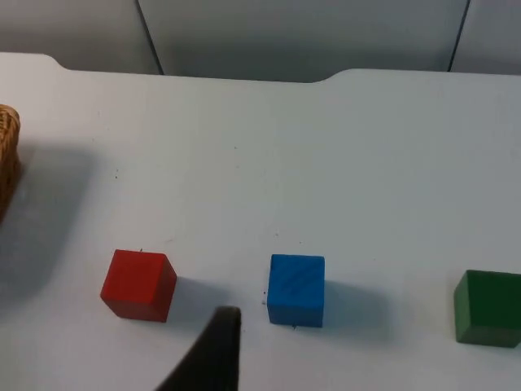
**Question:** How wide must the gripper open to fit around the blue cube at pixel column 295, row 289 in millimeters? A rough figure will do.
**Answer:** 47 millimeters

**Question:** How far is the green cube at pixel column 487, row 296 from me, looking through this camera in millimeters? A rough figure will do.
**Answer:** 415 millimeters

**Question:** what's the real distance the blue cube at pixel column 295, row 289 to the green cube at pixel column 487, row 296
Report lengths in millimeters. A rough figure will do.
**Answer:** 158 millimeters

